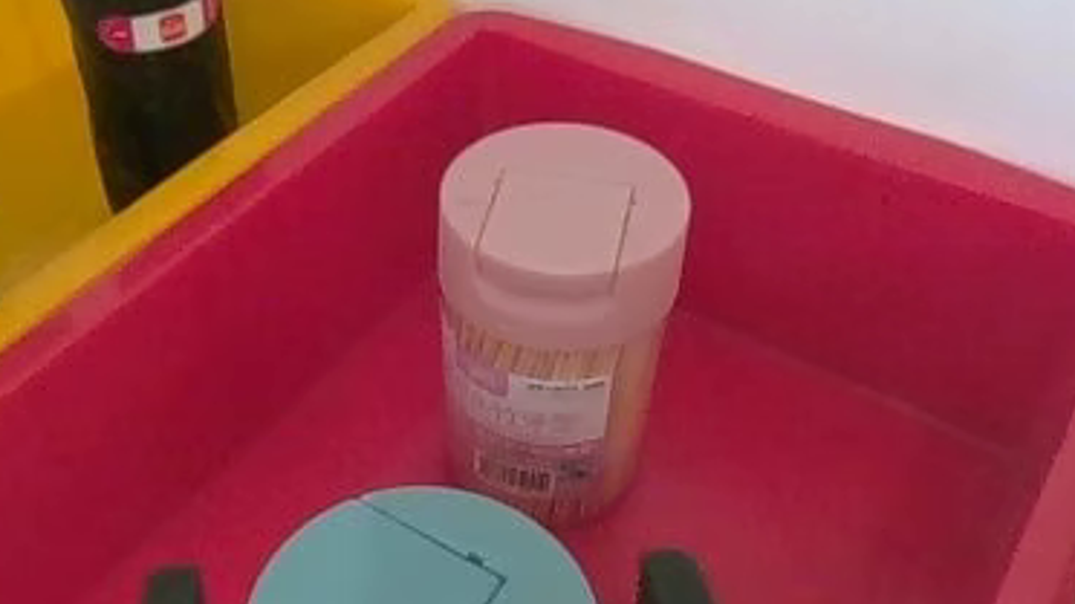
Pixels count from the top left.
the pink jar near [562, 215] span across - 4.5 cm.
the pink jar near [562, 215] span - 8.9 cm.
